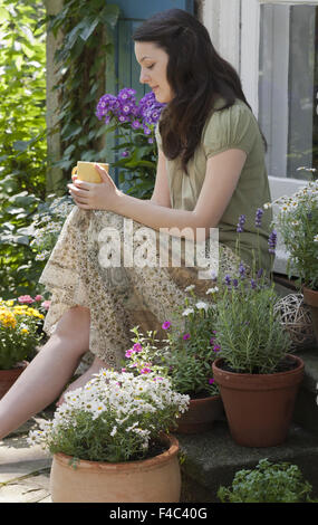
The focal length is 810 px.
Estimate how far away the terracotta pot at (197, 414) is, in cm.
238.9
